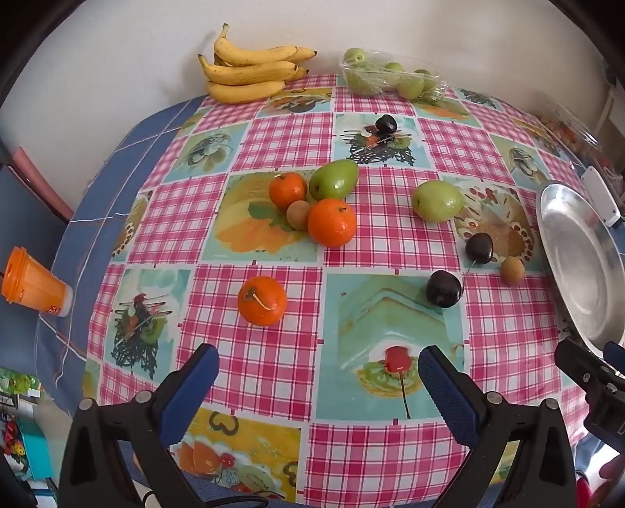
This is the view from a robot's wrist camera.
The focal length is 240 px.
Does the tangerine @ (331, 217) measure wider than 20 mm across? yep
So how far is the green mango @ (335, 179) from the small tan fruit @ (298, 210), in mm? ~44 mm
